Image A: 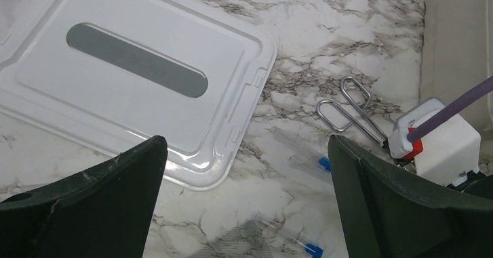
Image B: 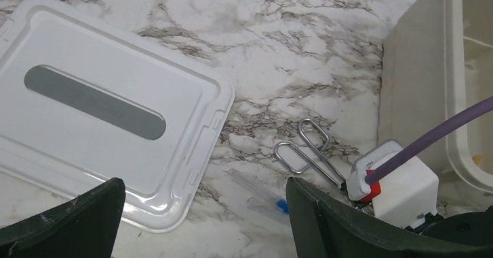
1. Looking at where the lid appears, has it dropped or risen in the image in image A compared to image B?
risen
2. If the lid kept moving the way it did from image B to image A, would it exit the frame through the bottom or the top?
the top
